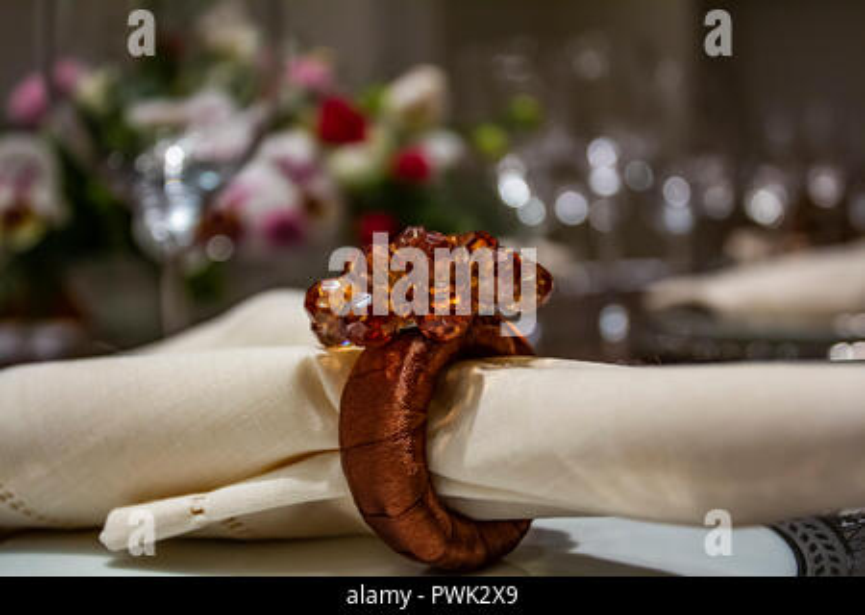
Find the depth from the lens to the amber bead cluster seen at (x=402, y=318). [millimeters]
303 millimeters.
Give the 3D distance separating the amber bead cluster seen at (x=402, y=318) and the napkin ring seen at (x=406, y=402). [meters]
0.017 meters.
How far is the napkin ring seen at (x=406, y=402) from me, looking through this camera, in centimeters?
29.7 centimeters.
